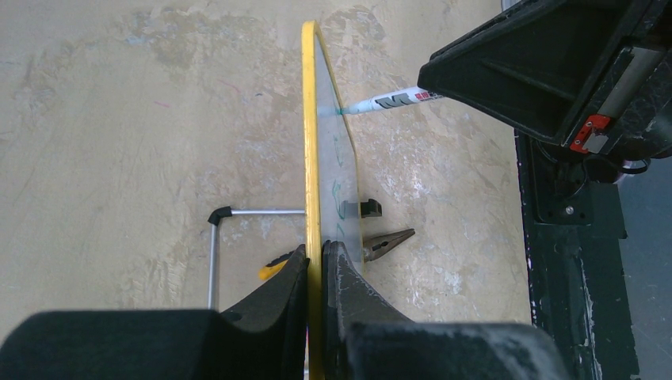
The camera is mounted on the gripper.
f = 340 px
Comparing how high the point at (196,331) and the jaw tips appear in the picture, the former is lower.
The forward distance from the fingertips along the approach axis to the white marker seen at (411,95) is 10 cm.
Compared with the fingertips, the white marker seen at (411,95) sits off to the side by 5 cm to the right.
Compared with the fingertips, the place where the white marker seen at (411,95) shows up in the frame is higher.
